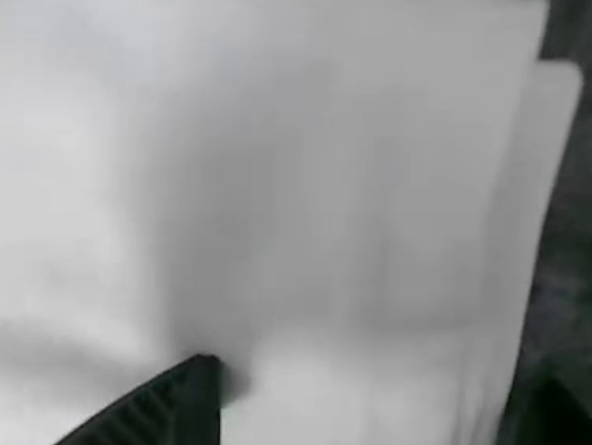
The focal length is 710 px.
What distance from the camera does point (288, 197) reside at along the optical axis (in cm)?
10.2

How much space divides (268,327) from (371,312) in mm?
16

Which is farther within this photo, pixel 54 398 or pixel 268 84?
pixel 54 398

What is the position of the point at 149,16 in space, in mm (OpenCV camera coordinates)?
(-18, -26, 91)

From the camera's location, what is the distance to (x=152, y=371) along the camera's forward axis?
4.60 inches

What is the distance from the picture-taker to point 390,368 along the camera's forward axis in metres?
0.116

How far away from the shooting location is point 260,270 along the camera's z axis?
10.7 cm

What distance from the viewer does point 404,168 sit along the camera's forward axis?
99mm

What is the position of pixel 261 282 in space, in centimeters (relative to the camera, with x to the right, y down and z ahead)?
(-0.5, 0.9, 10.8)

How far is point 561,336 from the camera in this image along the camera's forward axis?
0.110 metres

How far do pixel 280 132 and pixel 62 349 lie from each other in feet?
0.178

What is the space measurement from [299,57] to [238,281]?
0.035 meters

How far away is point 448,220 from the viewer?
102 millimetres

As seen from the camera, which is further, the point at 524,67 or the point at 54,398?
the point at 54,398

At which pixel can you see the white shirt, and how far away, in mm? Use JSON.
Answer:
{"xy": [143, 168], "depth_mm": 102}

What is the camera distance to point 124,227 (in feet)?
0.349

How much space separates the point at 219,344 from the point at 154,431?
0.017m
